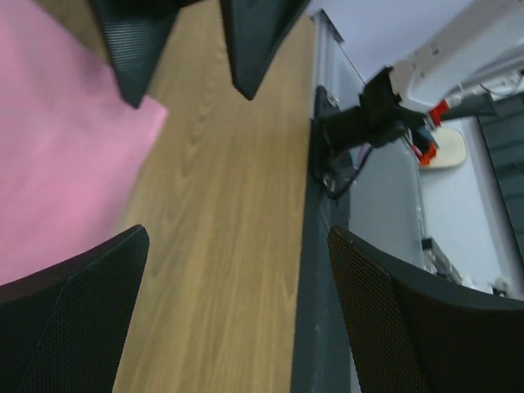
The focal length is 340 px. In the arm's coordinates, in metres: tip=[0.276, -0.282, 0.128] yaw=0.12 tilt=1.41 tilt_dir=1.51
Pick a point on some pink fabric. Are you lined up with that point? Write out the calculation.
Pink fabric: pixel (60, 148)
Where the gripper would land if lowered straight down: (103, 268)
Gap right in the image: about -0.045 m
Gap up in the image: about 0.071 m
Image right, in the arm's axes = (cos(yaw), sin(yaw)) = (cos(0.12), sin(0.12)) = (0.993, 0.120)
Image up, in the arm's axes = (-sin(yaw), cos(yaw)) = (-0.120, 0.993)
Move = gap right * image right + gap up * image up = -0.045 * (0.993, 0.120) + 0.071 * (-0.120, 0.993) = (-0.053, 0.065) m
New position = tip + move = (0.276, -0.282) + (-0.053, 0.065) = (0.223, -0.217) m
Length of the move = sqrt((-0.053)^2 + 0.065^2) = 0.084 m
Lined up (within 0.02 m)? 0.084 >= 0.02, so no
